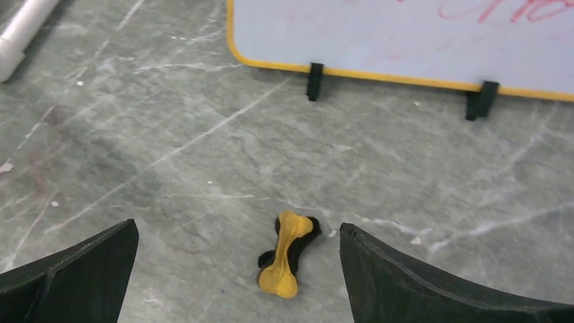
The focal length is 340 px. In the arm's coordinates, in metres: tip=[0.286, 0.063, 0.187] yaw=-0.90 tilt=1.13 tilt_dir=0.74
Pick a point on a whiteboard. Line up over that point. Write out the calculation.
Whiteboard: at (448, 43)
Going straight down, the gripper lands at: (269, 255)
Offset right in the picture ≈ 0.161 m
Offset up in the picture ≈ 0.176 m
Picture right, in the arm's axes = (cos(yaw), sin(yaw)) = (cos(-0.90), sin(-0.90)) = (0.622, -0.783)
Picture up, in the arm's axes = (-sin(yaw), cos(yaw)) = (0.783, 0.622)
Move = offset right × picture right + offset up × picture up = 0.161 × (0.622, -0.783) + 0.176 × (0.783, 0.622) = (0.238, -0.017) m
Target = tip + move = (0.286, 0.063) + (0.238, -0.017) = (0.524, 0.046) m
Length of the move = √(0.238² + (-0.017)²) = 0.239 m
Lined up before moving (within 0.02 m)? 0.239 ≥ 0.02, so no
